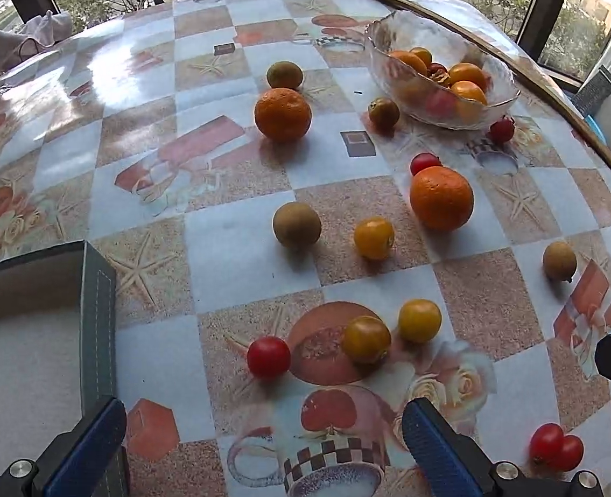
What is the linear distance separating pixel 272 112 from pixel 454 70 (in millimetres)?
166

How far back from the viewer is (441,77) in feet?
0.744

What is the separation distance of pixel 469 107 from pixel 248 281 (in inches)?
7.26

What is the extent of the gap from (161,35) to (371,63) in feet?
0.817

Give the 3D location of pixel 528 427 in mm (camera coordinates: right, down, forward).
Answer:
(133, 93, 139)

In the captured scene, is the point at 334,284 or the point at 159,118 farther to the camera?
the point at 159,118

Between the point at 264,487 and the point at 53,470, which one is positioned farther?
the point at 264,487

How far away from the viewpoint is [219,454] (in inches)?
5.10

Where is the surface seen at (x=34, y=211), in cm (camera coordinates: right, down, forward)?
(-20.1, -3.8, 18.9)

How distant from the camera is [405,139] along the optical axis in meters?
0.225

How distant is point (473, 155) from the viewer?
225 millimetres

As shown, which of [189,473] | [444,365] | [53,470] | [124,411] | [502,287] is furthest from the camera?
[502,287]

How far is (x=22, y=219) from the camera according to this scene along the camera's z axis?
0.186m

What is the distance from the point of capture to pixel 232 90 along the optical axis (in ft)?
0.801

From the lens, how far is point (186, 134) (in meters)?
0.220

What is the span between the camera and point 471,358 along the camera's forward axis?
0.156 m

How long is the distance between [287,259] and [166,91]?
0.630 feet

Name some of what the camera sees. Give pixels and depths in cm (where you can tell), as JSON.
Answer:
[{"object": "grey open box", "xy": [100, 323], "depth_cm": 13.7}, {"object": "glass bowl", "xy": [388, 37]}]
